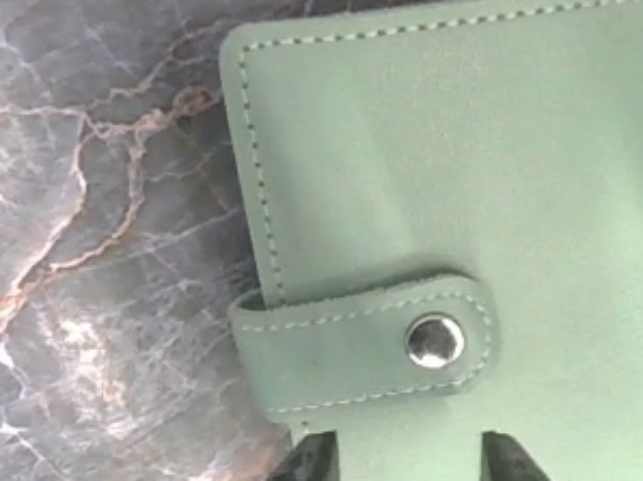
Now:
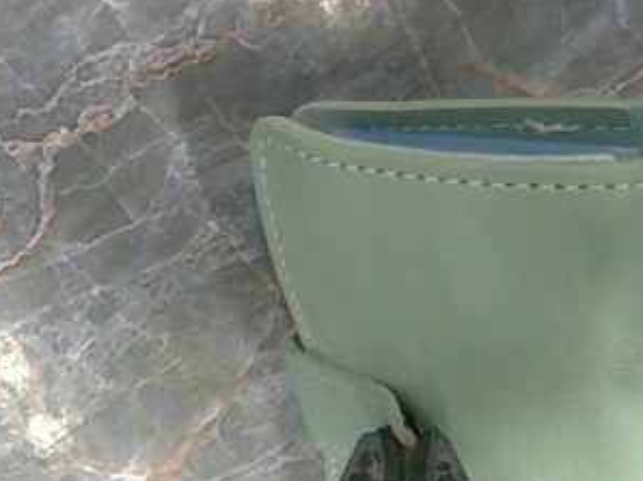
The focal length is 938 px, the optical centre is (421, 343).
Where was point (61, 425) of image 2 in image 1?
[140, 425]
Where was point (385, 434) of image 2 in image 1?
moved
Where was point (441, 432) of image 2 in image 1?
moved
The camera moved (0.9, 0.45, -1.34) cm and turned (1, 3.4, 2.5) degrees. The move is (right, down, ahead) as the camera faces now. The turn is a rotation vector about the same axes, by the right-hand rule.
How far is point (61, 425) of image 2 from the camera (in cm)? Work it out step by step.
Same point in image 1: (140, 425)
Lens distortion: small
Without the rotation = (140, 425) rotated by (-1, -3.4, -2.5) degrees = (82, 457)
Parallax in y = 457 - 425 = 32 px
Pixels from centre = 457 - 343 = 114 px
Depth = (focal length * move down - pixels from centre * move ahead) / parallax = (938 * 0.45 - 114 * (-1.34)) / 32 = (422.1 - (-152.76)) / 32 = 574.86 / 32 = 18.0 cm
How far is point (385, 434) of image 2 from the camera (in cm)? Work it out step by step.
Same point in image 1: it moved, so can't triangulate
Depth ~ 14.5 cm
